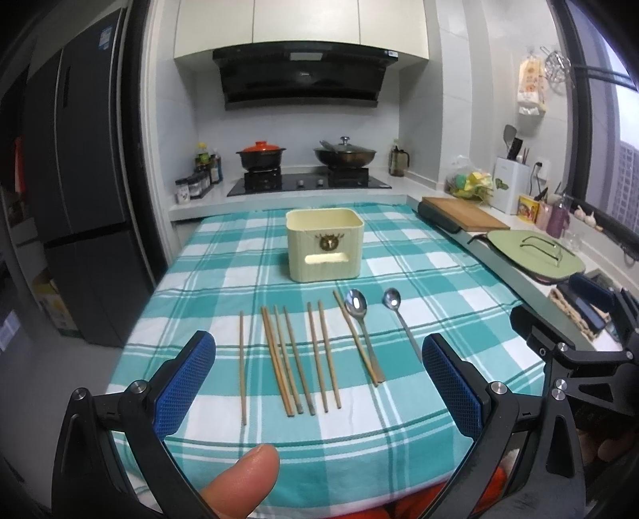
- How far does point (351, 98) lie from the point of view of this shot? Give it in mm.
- 1160 mm.
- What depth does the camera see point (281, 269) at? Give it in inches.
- 22.9 in.
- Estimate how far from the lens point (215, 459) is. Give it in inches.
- 8.0 in.
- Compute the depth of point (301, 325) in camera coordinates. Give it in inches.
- 16.6 in.
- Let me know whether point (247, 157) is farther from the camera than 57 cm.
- Yes.
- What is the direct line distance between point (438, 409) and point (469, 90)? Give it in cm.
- 134.6 cm.
